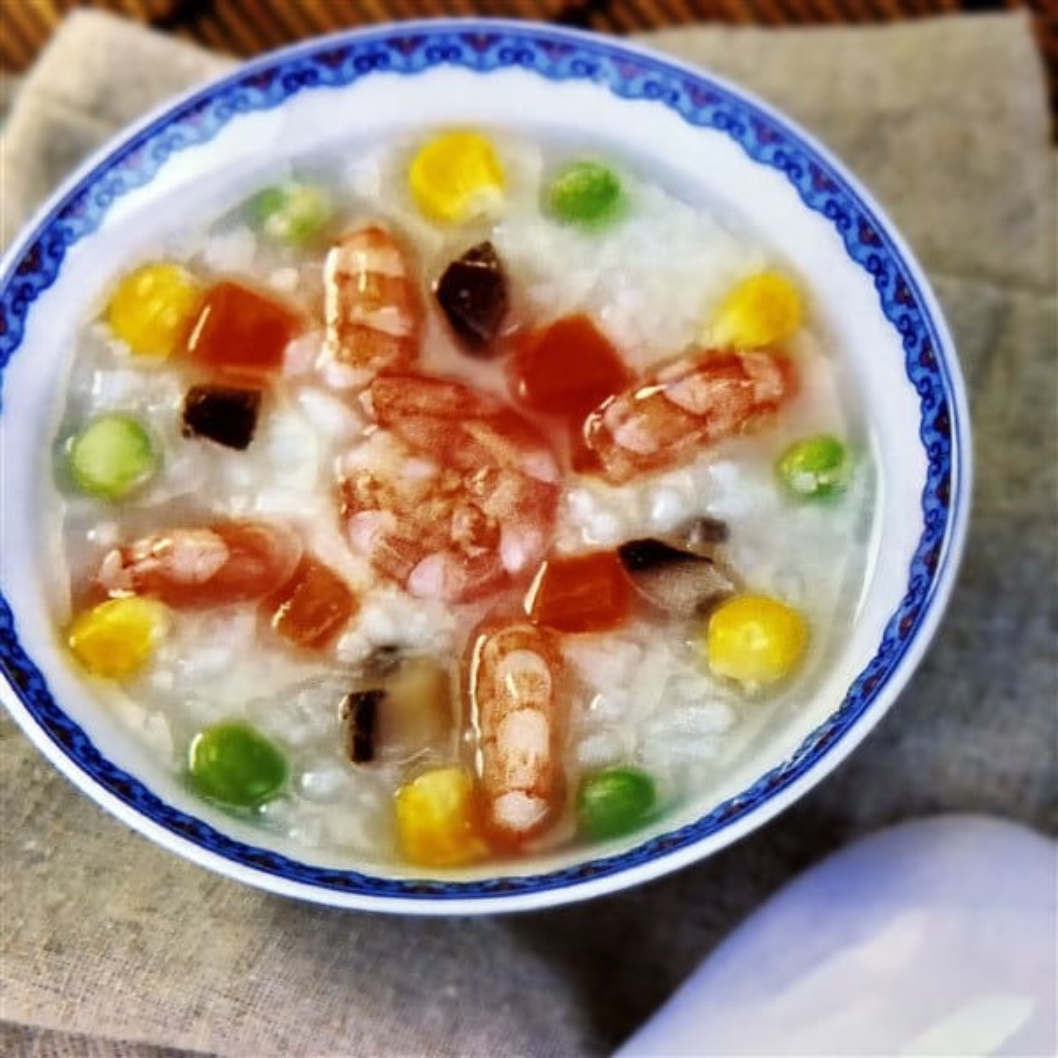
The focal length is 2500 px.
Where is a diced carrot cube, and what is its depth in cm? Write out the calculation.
Position in the image: (568, 369)
Edges: (512, 374), (623, 362)
Span in pixels = √((623 - 512)² + (374 - 362)²) = 112 px
Physical span ≈ 1.1 cm
Depth = focal length × physical span / span in pixels = 2500 × 1.1 / 112 = 24.6 cm
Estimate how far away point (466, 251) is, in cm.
26.1
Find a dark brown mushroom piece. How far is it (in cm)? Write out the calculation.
Position in the image: (676, 577)
Edges: (618, 554), (729, 595)
Span in pixels = √((729 - 618)² + (595 - 554)²) = 118 px
Physical span ≈ 1.2 cm
Depth = focal length × physical span / span in pixels = 2500 × 1.2 / 118 = 25.4 cm
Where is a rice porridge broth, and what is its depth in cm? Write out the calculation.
Position in the image: (351, 447)
Edges: (62, 524), (873, 482)
Span in pixels = √((873 - 62)² + (524 - 482)²) = 812 px
Physical span ≈ 8.2 cm
Depth = focal length × physical span / span in pixels = 2500 × 8.2 / 812 = 25.2 cm
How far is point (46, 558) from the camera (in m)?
0.251
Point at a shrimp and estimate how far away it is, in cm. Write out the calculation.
Position in the image: (517, 727)
Edges: (514, 619), (522, 841)
Span in pixels = √((522 - 514)² + (841 - 619)²) = 222 px
Physical span ≈ 2.2 cm
Depth = focal length × physical span / span in pixels = 2500 × 2.2 / 222 = 24.8 cm
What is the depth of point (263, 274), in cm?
26.2
